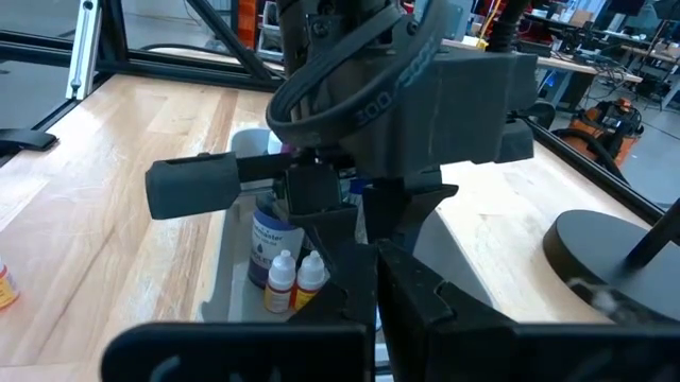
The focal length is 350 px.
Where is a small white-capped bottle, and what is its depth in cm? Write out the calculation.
Pixel: (282, 271)
Opposite edges: (268, 278), (293, 283)
Size in pixels = √((293 − 268)² + (283 − 278)²) = 25 px
True size ≈ 1.6 cm
Depth = focal length × true size ÷ size in pixels = 350 × 1.6 ÷ 25 = 22.4 cm
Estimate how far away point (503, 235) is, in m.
0.362
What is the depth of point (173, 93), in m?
0.499
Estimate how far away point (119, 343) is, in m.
0.036
